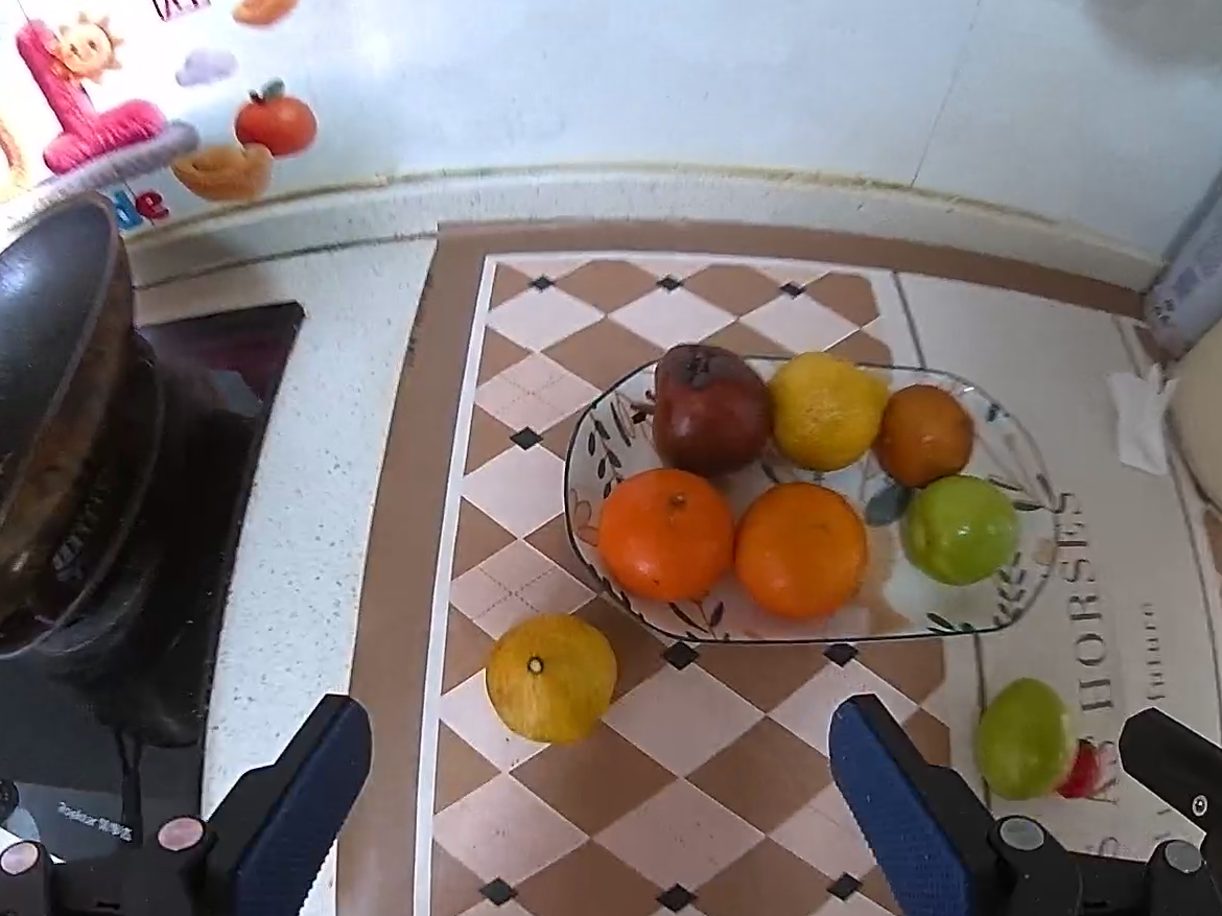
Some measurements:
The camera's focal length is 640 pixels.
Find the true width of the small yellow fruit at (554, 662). 5.5 cm
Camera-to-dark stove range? 28.4 cm
